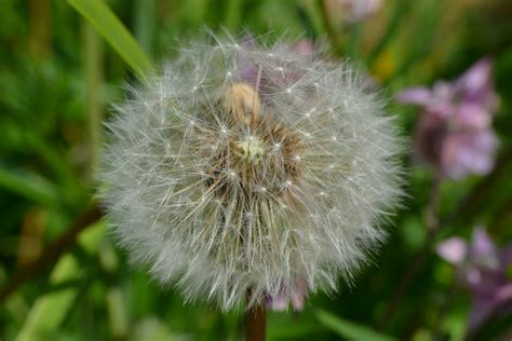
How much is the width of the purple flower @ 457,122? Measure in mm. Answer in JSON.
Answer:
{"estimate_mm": 20}
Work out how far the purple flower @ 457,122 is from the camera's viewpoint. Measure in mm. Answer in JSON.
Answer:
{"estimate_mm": 255}
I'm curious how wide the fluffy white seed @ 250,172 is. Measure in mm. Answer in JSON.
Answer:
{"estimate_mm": 42}
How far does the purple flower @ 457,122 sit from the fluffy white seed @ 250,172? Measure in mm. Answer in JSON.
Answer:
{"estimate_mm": 90}
